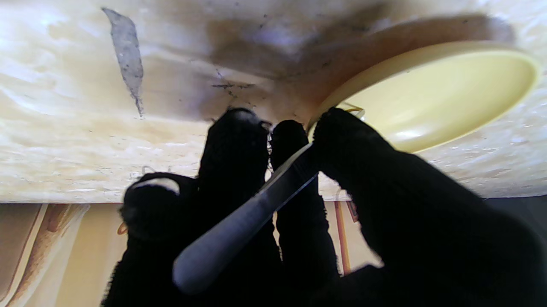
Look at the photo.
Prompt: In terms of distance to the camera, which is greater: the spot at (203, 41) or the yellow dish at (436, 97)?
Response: yellow dish at (436, 97)

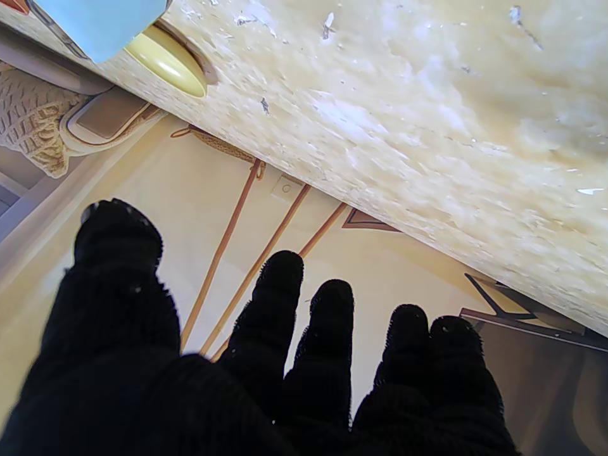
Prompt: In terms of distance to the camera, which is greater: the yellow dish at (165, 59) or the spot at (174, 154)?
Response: spot at (174, 154)

